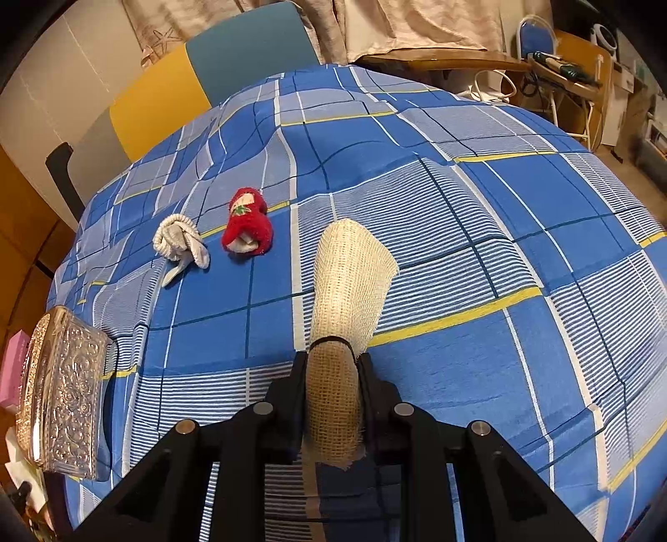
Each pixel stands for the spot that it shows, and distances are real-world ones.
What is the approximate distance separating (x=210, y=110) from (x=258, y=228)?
2.333 ft

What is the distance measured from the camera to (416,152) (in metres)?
0.231

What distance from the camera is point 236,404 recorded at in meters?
0.155

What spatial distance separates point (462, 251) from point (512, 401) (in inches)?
4.14

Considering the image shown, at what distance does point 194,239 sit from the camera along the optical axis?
228mm

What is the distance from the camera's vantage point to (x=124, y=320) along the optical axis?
238mm

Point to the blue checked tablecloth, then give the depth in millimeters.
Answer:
(500, 234), 159 millimeters

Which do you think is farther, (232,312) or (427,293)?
(232,312)

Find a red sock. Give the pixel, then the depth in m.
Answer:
(246, 227), 0.196 m

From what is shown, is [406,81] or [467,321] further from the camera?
[406,81]

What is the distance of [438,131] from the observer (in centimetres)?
25.2

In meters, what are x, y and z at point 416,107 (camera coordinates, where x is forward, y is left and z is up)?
(0.297, -0.128, 0.276)

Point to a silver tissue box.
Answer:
(63, 396)

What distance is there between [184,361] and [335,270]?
0.162m

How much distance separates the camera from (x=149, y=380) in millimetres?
185

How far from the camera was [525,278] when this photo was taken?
0.450 ft

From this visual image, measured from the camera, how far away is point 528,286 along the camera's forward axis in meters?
0.134

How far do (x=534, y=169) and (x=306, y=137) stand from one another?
27.1cm

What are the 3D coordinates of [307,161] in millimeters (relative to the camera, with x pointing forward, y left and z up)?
(271, 27, 151)

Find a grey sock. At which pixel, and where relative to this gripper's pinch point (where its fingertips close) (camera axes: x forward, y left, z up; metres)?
[179,244], offset (0.097, 0.156, 0.084)

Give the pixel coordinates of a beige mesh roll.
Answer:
[346,309]
